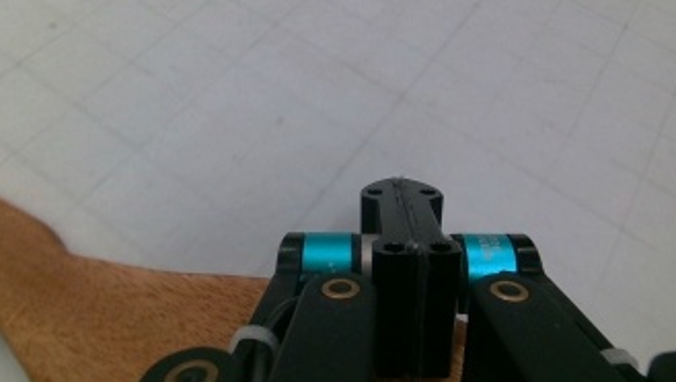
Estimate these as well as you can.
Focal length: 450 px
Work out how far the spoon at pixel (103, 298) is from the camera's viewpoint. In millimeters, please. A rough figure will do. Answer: 93 mm
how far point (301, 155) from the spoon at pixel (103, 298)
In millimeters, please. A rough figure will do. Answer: 58 mm
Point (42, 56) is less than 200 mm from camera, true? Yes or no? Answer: yes
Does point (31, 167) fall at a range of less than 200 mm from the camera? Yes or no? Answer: yes
